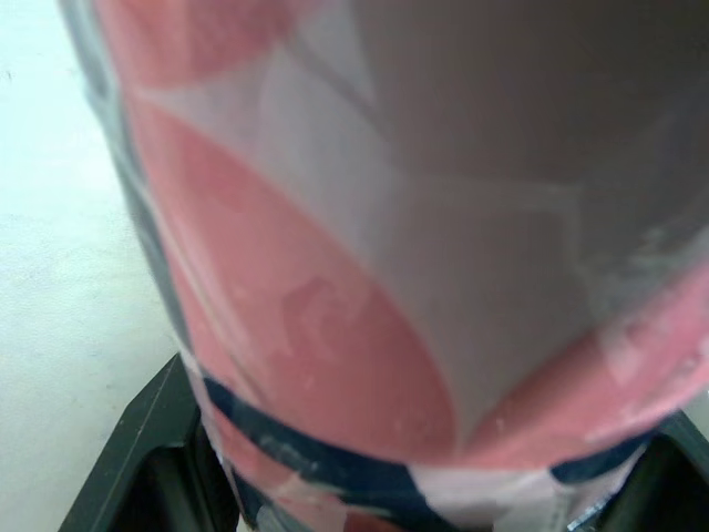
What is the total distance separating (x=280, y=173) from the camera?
5.7 cm

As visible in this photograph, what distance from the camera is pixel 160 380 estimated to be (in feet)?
0.23

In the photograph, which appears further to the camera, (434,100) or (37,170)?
(37,170)

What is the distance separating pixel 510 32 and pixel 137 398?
0.241 feet

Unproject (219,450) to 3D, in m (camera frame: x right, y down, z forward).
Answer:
(-0.020, 0.027, 0.064)

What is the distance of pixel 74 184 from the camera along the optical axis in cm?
11.1

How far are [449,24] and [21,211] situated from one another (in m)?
0.11

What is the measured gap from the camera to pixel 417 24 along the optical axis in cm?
5.3

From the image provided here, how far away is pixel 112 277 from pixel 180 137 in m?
0.06

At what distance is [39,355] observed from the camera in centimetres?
9.5

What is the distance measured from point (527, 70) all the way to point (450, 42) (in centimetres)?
1.1

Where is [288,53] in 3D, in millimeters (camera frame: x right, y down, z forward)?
(-9, -27, 56)

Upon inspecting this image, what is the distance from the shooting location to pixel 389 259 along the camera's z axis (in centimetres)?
5.5

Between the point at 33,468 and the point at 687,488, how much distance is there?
0.11 metres

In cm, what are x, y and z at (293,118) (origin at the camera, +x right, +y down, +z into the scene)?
(-0.8, -1.9, 5.7)

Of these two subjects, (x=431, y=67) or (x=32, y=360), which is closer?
(x=431, y=67)

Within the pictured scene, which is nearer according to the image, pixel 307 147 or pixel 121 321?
pixel 307 147

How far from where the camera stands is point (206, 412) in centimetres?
6.4

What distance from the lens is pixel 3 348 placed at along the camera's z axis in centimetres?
9.4

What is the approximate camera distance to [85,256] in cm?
10.5
